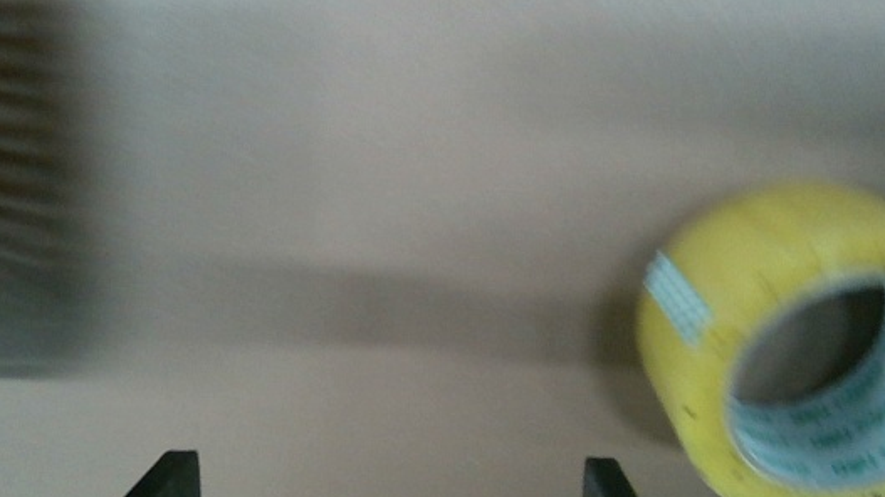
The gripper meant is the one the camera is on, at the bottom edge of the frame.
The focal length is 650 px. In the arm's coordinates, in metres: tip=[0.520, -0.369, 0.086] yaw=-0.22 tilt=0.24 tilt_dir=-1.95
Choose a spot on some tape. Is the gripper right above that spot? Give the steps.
Tape: at (828, 380)
Going straight down, the gripper lands at: (415, 329)
Gap right in the image ≈ 0.162 m
Gap up in the image ≈ -0.023 m
Image right, in the arm's axes = (cos(yaw), sin(yaw)) = (cos(-0.22), sin(-0.22)) = (0.976, -0.218)
Image up, in the arm's axes = (-sin(yaw), cos(yaw)) = (0.218, 0.976)
Move = gap right × image right + gap up × image up = 0.162 × (0.976, -0.218) + (-0.023) × (0.218, 0.976) = (0.153, -0.058) m
Goal = tip + move = (0.520, -0.369) + (0.153, -0.058) = (0.673, -0.427) m
Distance to move = √(0.153² + (-0.058)²) = 0.164 m
Lined up (within 0.02 m)? 0.164 ≥ 0.02, so no
